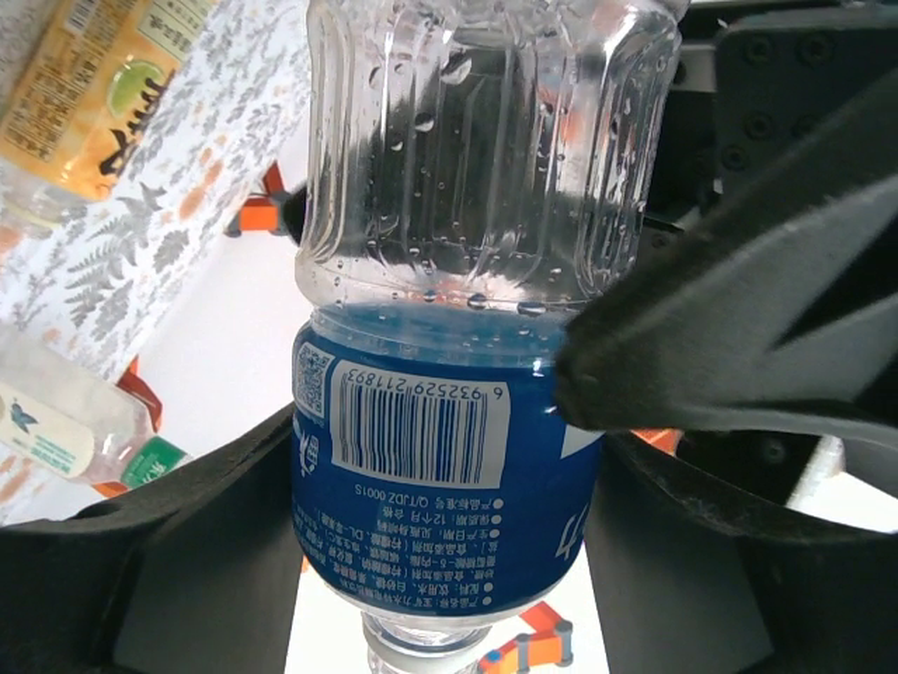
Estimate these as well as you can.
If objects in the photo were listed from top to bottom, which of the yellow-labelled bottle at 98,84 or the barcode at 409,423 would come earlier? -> the yellow-labelled bottle
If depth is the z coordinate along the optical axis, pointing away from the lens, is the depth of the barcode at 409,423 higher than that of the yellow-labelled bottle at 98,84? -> no
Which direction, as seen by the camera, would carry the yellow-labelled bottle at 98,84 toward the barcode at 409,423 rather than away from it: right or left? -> right
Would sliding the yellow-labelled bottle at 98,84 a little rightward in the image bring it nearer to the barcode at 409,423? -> yes
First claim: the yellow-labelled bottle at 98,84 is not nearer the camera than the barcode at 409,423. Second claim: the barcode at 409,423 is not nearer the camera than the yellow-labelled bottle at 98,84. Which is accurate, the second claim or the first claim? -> the first claim
